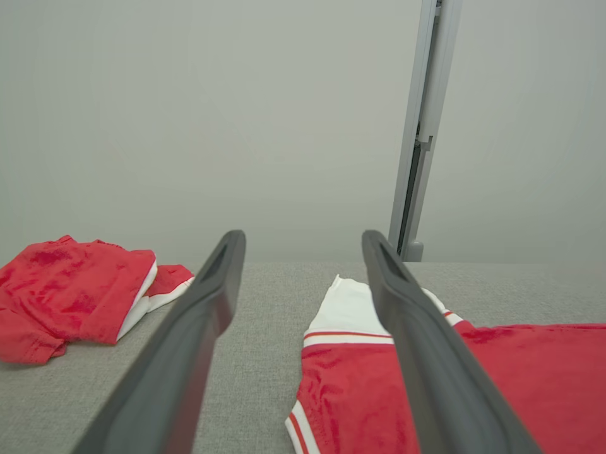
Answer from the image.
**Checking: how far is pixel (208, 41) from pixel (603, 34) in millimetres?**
813 mm

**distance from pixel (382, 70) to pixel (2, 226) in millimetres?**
938 mm

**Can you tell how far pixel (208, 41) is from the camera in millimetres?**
585 mm

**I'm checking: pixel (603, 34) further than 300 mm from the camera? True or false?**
True

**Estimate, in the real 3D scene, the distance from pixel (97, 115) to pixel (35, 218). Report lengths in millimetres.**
305 mm

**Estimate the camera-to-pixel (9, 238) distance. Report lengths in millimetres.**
721 mm

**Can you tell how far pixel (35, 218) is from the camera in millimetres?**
704 mm

